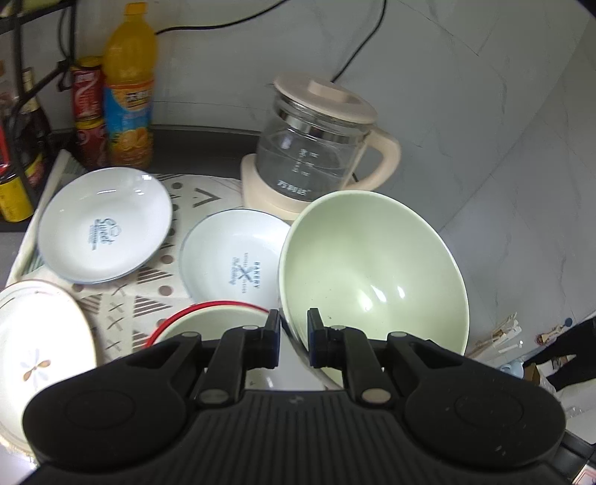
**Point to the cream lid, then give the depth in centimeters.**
(325,99), 32 centimetres

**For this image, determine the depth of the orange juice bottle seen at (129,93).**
29 centimetres.

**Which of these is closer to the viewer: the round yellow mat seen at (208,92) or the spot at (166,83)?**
Not visible.

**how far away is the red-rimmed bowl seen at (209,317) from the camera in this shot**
22 centimetres.

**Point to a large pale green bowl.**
(373,276)

